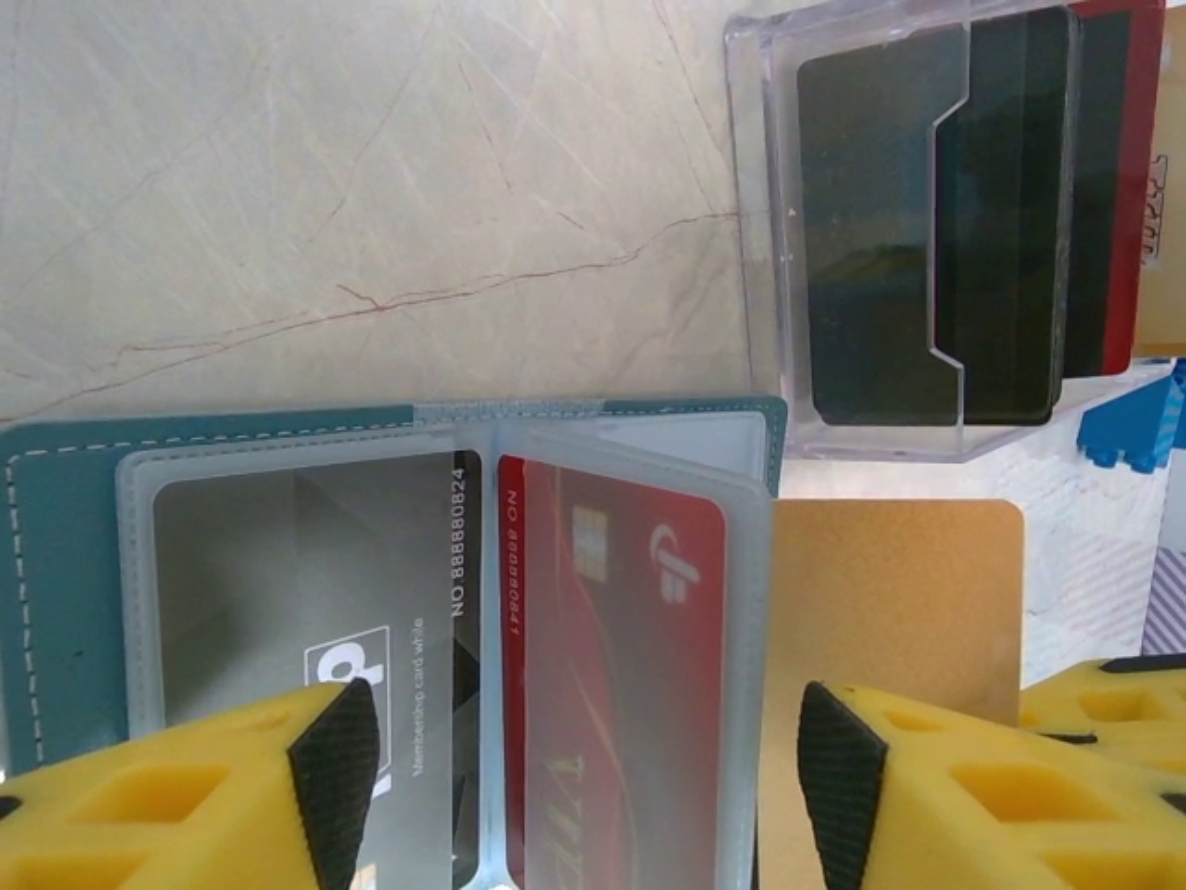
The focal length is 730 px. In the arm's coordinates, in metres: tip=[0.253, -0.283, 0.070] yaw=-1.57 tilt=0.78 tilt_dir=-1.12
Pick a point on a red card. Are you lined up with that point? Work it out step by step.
Red card: pixel (612, 670)
Going straight down, the gripper lands at: (417, 625)
Offset right in the image ≈ 0.014 m
Offset up in the image ≈ 0.000 m
Image right, in the arm's axes = (cos(yaw), sin(yaw)) = (cos(-1.57), sin(-1.57)) = (0.001, -1.000)
Image up, in the arm's axes = (-sin(yaw), cos(yaw)) = (1.000, 0.001)
Move = offset right × image right + offset up × image up = 0.014 × (0.001, -1.000) + 0.000 × (1.000, 0.001) = (0.000, -0.014) m
New position = tip + move = (0.253, -0.283) + (0.000, -0.014) = (0.253, -0.297) m
Distance to move = √(0.000² + (-0.014)²) = 0.014 m
Lined up (within 0.02 m)? 0.014 < 0.02, so yes
